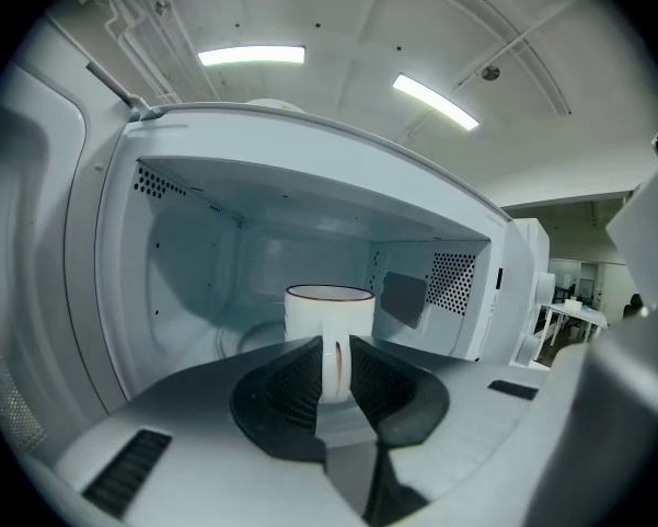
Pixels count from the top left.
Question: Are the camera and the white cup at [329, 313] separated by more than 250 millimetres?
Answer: no

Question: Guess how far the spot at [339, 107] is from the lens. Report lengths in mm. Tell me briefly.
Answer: 2454 millimetres, roughly.

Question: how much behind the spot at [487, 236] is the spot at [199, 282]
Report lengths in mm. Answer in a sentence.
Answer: The gap is 81 millimetres.

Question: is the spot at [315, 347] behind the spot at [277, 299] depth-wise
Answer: no

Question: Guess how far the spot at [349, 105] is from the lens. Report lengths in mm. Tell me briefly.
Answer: Looks like 2354 millimetres.

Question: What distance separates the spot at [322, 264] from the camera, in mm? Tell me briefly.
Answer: About 353 millimetres from the camera.

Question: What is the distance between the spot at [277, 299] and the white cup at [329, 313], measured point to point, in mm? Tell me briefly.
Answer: About 255 millimetres, straight-line.

